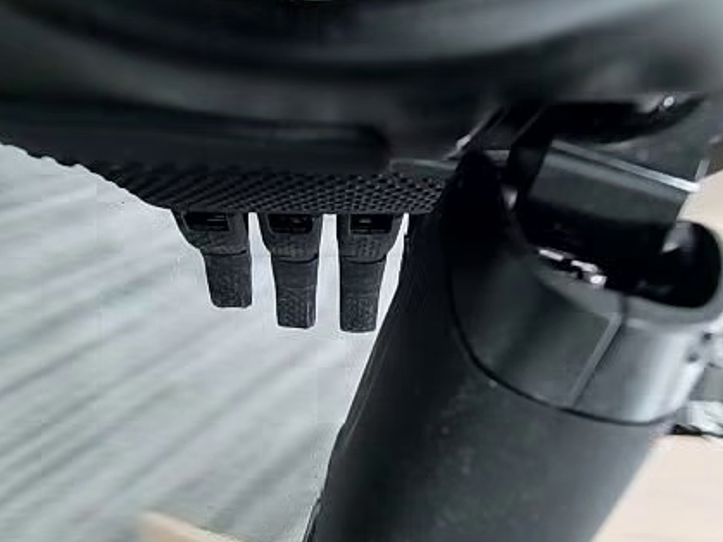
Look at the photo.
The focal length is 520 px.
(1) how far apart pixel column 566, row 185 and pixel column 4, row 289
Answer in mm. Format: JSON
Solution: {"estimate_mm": 664}
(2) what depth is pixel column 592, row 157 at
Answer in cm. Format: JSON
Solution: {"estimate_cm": 6.6}
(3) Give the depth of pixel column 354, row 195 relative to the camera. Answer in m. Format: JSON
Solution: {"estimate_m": 0.095}
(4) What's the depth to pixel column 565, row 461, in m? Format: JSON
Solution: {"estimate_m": 0.074}
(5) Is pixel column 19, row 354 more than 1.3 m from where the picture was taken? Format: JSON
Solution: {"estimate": false}
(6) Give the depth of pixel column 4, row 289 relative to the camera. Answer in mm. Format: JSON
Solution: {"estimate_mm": 574}
